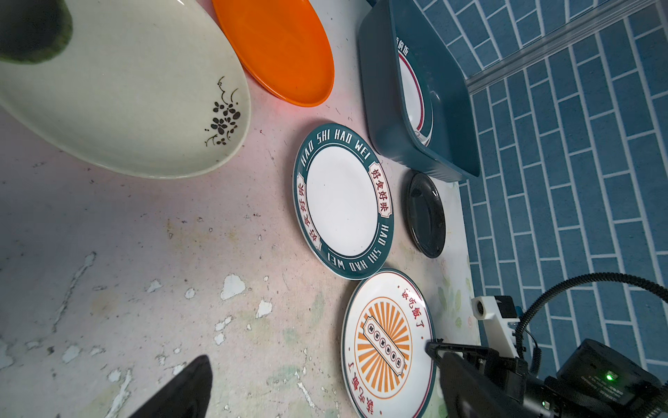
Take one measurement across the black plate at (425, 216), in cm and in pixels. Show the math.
True size ≈ 14.8 cm
Opposite edges: (416, 174), (434, 257)
Apparent size = √((434 − 416)² + (257 − 174)²) = 85 px
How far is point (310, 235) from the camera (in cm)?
24.3
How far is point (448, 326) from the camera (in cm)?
47.6
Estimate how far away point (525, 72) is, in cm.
61.0
